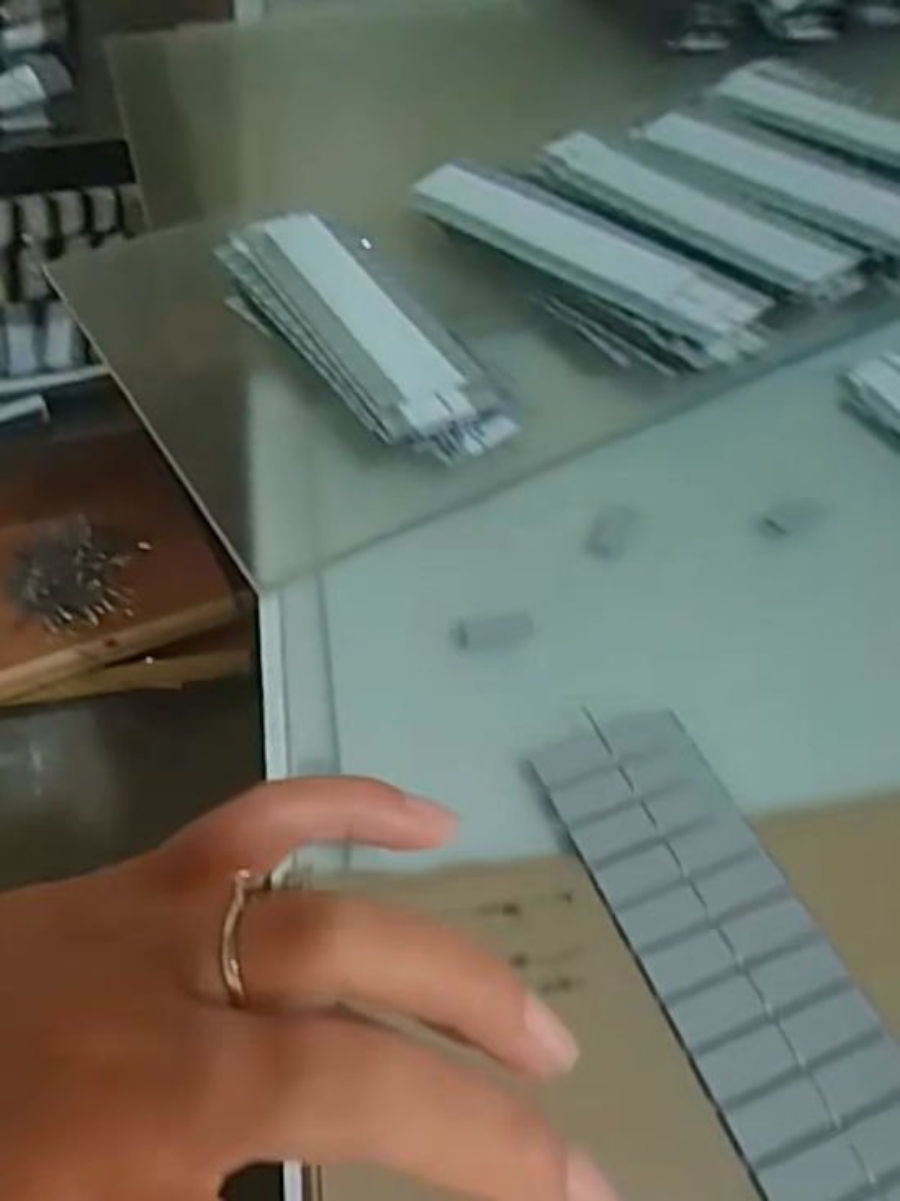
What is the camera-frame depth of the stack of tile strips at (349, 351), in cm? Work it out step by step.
Edges: (246, 225), (496, 447)
Physical size across the view ≈ 11.8 cm
Size in the image = sqrt((496 - 246)^2 + (447 - 225)^2) = 334 px
Focal length ≈ 940 px
Depth = focal length * physical size / size in the image = 940 * 11.8 / 334 = 33.2 cm
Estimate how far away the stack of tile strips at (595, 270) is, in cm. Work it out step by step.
Edges: (421, 178), (761, 350)
Physical size across the view ≈ 14.5 cm
Size in the image = sqrt((761 - 421)^2 + (350 - 178)^2) = 381 px
Depth = focal length * physical size / size in the image = 940 * 14.5 / 381 = 35.8 cm
